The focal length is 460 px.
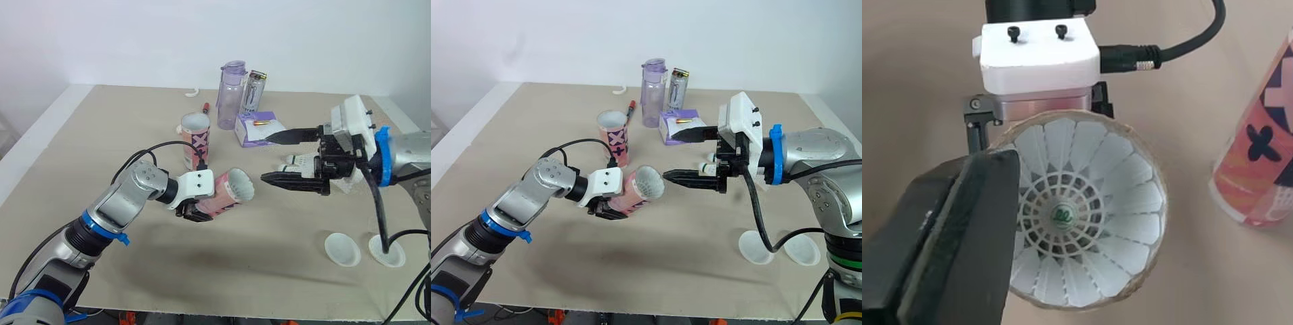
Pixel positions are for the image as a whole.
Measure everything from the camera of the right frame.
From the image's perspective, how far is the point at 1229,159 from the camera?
30.8 centimetres

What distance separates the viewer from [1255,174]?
11.37 inches

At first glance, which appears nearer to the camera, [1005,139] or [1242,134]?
[1005,139]

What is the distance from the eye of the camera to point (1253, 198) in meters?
0.303

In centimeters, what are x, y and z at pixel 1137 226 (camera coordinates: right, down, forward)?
(2.2, 2.3, 16.8)

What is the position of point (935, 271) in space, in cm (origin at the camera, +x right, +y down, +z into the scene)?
(-1.8, 1.4, 6.3)

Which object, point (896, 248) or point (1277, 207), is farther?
point (1277, 207)

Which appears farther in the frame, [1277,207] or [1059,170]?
[1277,207]

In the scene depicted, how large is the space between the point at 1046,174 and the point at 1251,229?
207 mm

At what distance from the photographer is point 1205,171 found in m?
0.347

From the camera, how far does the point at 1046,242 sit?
0.175 meters

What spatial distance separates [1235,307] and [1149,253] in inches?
6.15

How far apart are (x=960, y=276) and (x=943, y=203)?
0.039ft

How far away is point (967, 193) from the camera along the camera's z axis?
0.246ft

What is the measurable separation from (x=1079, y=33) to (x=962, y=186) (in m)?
0.129

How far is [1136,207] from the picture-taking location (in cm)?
16.9

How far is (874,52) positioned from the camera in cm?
37.1

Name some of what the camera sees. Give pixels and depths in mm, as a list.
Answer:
- white shuttlecock [1070, 215]: 175 mm
